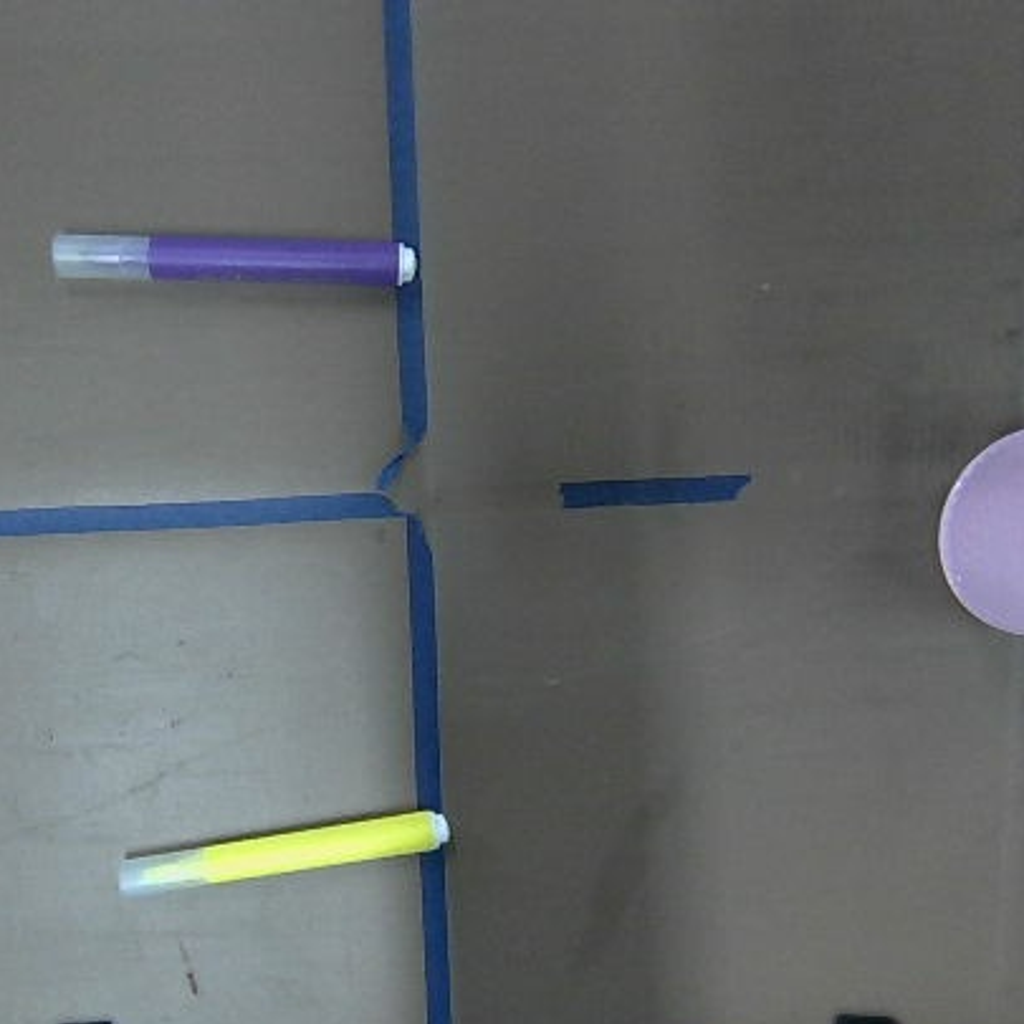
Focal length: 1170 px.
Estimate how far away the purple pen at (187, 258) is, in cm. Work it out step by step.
Actual size: about 13.4 cm
Endpoints: (53, 255), (415, 264)
Apparent size = sqrt((415 - 53)^2 + (264 - 255)^2) = 362 px
Depth = focal length * actual size / apparent size = 1170 * 13.4 / 362 = 43.3 cm
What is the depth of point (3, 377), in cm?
44.4
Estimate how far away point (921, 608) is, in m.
0.464
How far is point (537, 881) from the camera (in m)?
0.479
